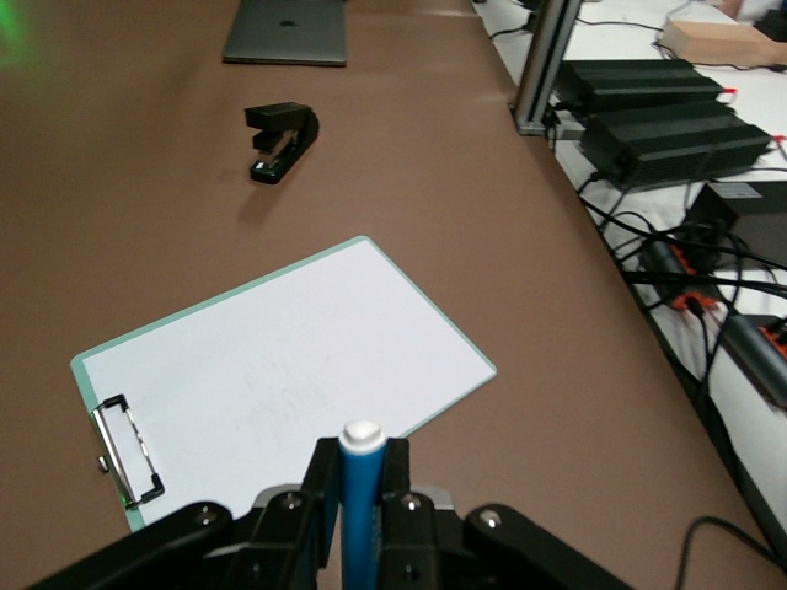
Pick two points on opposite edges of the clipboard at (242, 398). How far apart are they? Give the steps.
Actual size: about 30.8 cm
Endpoints: (105, 457), (442, 314)
Apparent size = sqrt((442 - 105)^2 + (457 - 314)^2) = 366 px
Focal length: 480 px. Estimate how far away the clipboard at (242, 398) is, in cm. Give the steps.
Depth = focal length * actual size / apparent size = 480 * 30.8 / 366 = 40.4 cm
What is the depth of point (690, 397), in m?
0.447
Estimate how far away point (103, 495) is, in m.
0.339
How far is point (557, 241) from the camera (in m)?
0.572
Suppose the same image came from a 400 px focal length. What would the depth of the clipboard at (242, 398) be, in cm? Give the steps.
Depth = focal length * actual size / apparent size = 400 * 30.8 / 366 = 33.7 cm
